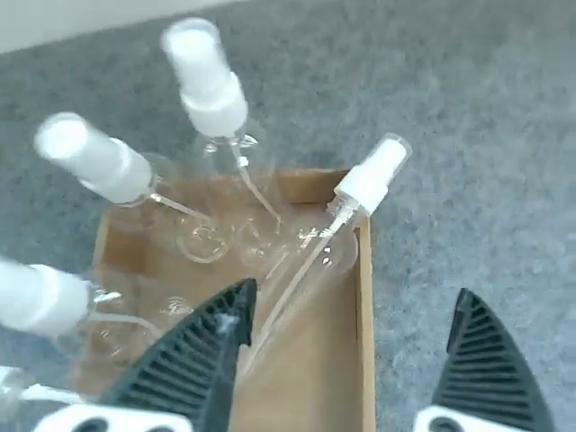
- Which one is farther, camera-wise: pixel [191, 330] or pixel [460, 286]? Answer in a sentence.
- I think pixel [460, 286].
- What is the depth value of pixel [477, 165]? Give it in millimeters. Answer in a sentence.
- The camera is 259 millimeters from pixel [477, 165].
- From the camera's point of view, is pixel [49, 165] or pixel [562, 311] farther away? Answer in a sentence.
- Pixel [49, 165] is deeper.
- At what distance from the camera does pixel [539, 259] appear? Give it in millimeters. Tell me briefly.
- 234 millimeters, roughly.
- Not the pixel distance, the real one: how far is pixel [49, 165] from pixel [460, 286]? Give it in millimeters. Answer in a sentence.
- I get 300 millimeters.
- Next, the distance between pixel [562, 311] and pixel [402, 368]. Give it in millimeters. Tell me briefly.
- Looks like 93 millimeters.
